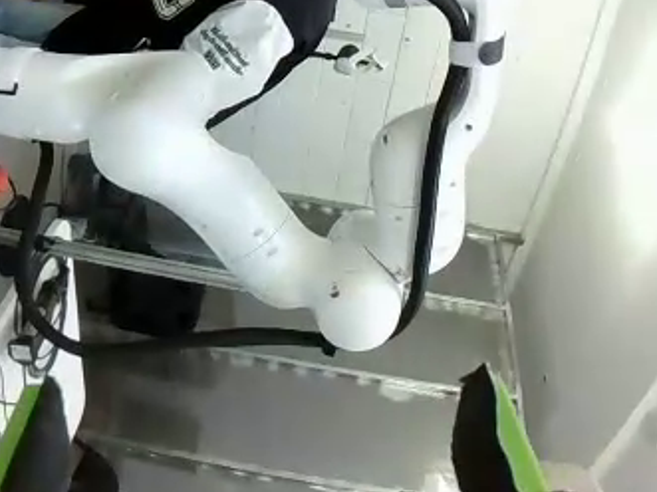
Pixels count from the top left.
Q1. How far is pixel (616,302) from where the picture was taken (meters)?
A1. ~2.90 m.

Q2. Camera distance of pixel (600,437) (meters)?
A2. ~2.74 m.

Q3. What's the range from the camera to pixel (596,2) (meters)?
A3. ~3.34 m.

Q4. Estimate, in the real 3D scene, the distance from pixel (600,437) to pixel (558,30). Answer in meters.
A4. ~1.97 m.

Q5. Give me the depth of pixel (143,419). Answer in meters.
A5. ~3.16 m.

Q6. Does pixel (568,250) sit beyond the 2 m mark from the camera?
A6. Yes.

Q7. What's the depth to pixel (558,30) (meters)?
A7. ~3.43 m.

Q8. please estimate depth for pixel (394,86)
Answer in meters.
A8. ~3.60 m.

